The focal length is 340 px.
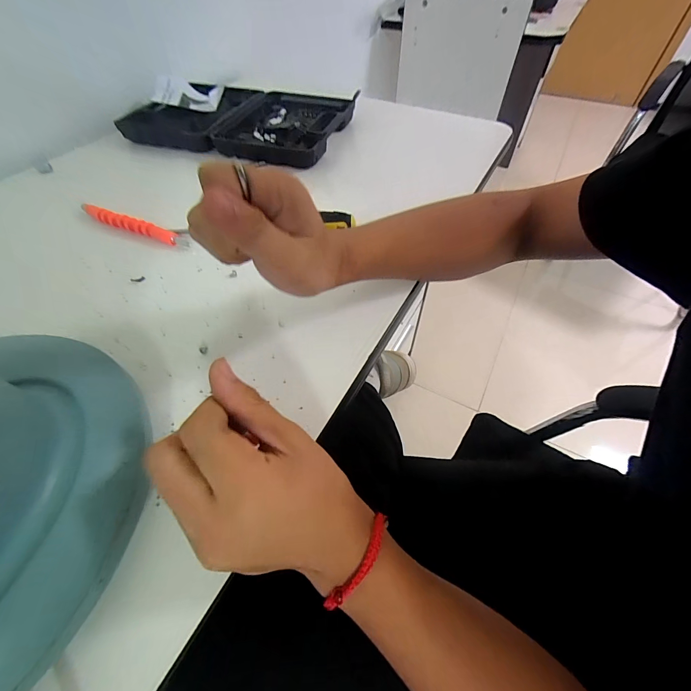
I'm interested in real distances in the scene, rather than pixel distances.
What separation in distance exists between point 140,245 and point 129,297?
8.2 centimetres

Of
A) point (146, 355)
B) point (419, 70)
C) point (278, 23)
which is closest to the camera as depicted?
point (146, 355)

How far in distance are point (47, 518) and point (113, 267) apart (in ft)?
0.892

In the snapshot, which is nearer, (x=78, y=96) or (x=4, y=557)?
(x=4, y=557)

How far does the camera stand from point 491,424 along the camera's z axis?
0.570 metres

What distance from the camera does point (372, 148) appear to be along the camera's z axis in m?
0.596

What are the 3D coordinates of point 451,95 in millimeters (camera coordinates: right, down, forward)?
(355, -839, 1129)

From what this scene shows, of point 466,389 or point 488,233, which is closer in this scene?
point 488,233

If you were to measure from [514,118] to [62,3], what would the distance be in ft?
5.764

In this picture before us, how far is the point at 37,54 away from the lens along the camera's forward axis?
0.487 metres

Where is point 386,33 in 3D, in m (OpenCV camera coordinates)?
(0.131, -0.988, 1.063)

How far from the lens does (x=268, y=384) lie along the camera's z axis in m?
0.275

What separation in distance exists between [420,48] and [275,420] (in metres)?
1.307

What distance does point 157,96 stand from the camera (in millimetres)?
542

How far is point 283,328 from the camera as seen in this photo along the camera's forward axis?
0.309m

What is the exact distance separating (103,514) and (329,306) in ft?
0.732

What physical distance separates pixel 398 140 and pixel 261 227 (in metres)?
0.529

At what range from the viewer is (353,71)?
1.156 m

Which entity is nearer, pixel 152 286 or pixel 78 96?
pixel 152 286

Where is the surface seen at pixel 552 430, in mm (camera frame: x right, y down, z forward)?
(322, 131, 521)

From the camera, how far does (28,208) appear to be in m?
0.437

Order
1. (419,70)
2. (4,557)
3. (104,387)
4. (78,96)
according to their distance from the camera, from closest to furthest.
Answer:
(4,557) → (104,387) → (78,96) → (419,70)

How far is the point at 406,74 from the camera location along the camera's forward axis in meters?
1.091
